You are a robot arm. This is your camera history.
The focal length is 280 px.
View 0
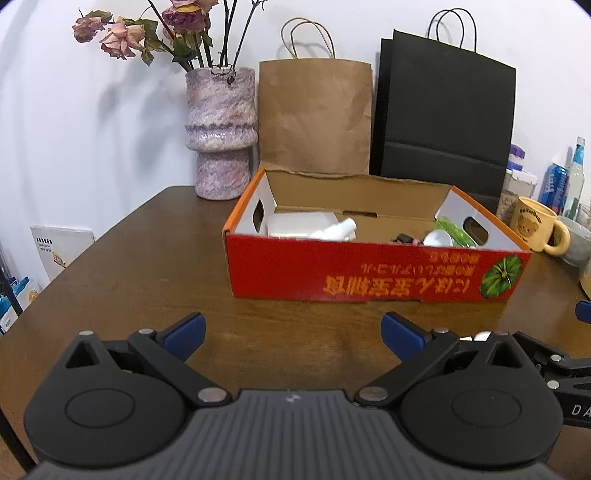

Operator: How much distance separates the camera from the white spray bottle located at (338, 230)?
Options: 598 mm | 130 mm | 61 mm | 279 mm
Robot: 279 mm
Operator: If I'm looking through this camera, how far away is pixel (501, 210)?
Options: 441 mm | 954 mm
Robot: 441 mm
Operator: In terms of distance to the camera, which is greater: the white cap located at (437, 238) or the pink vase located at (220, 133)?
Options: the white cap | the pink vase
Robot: the pink vase
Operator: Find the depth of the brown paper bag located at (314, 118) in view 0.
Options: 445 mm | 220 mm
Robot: 445 mm
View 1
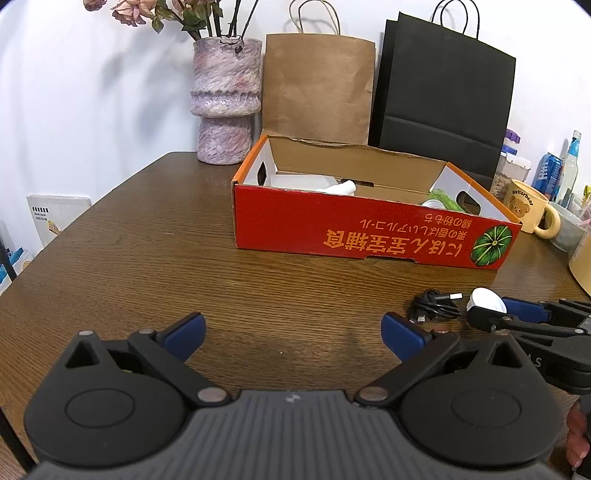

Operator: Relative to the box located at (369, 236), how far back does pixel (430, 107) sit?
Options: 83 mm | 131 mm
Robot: 131 mm
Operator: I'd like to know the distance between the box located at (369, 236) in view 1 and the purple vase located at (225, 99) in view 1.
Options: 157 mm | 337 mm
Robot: 337 mm
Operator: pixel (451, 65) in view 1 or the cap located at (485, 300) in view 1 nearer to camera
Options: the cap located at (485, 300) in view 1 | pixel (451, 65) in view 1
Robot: the cap located at (485, 300) in view 1
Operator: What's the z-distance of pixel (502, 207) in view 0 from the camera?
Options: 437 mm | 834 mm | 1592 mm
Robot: 437 mm
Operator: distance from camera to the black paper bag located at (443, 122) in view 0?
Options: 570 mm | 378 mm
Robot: 378 mm
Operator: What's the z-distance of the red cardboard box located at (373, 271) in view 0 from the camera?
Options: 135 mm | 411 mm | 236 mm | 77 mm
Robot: 236 mm
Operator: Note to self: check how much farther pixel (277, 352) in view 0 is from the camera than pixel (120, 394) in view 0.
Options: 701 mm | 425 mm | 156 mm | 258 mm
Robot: 156 mm
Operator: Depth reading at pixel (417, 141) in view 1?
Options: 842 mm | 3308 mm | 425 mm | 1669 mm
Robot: 425 mm
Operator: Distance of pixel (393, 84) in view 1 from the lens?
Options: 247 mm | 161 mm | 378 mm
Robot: 378 mm
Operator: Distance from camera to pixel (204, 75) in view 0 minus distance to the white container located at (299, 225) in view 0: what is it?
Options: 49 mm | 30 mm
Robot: 49 mm
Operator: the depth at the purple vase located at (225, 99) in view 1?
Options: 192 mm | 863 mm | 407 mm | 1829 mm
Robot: 407 mm
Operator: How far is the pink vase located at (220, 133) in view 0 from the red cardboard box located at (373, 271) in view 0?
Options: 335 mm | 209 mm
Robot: 335 mm
